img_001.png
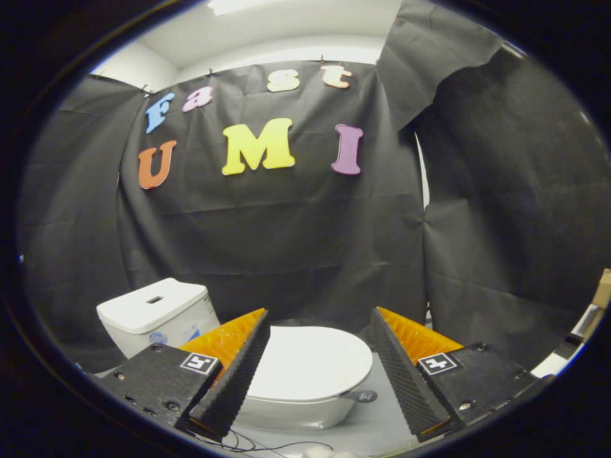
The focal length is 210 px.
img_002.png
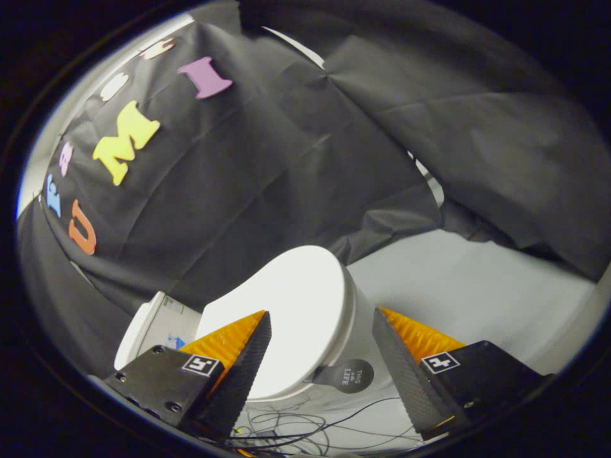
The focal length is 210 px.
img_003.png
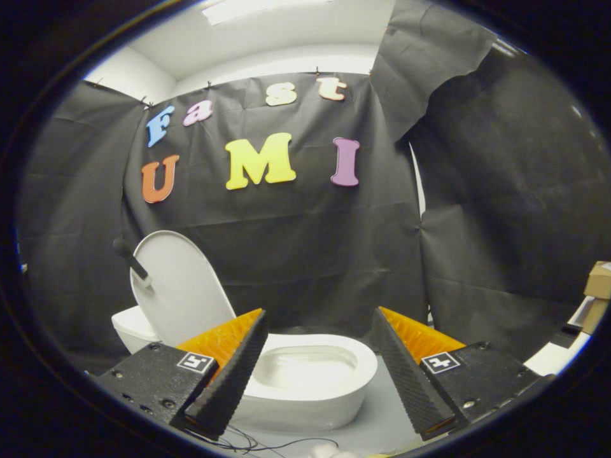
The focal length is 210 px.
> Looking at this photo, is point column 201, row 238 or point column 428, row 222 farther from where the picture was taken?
point column 201, row 238
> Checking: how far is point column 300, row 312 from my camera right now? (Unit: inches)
approx. 44.8 inches
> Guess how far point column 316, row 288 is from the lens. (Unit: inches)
approx. 44.1 inches
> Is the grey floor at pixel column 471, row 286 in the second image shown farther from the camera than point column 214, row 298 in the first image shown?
no
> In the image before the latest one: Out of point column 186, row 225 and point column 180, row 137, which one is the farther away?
point column 186, row 225
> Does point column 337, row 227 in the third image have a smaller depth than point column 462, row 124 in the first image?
no
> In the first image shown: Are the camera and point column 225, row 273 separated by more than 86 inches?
no
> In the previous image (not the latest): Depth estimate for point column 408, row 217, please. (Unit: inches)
approx. 34.3 inches
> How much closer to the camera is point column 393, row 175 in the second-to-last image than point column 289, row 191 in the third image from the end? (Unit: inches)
8.1 inches
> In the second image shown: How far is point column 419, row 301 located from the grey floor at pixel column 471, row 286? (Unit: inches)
approx. 7.1 inches
